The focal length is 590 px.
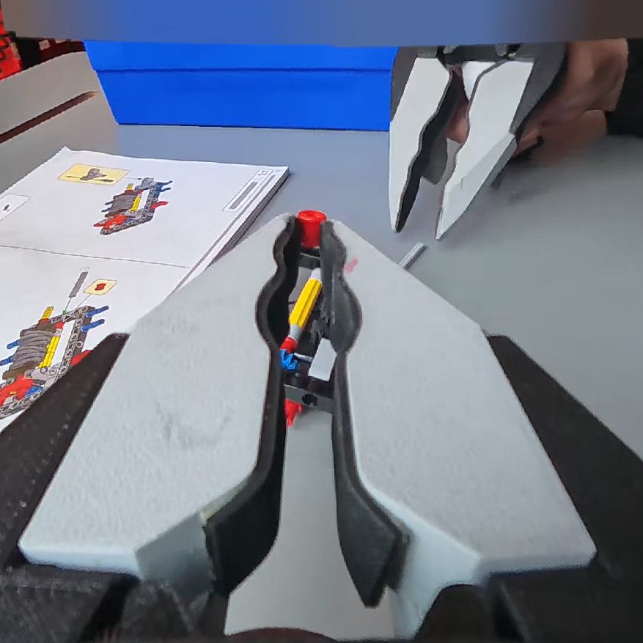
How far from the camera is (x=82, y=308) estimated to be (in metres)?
0.299

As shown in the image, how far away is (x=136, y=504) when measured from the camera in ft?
0.232

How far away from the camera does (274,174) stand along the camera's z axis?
40.7cm

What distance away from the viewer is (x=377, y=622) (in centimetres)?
17.7

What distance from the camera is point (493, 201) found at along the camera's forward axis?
36.1cm

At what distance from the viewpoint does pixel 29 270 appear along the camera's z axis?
1.088ft

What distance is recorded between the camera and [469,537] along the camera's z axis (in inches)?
2.68

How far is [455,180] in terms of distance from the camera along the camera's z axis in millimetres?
301
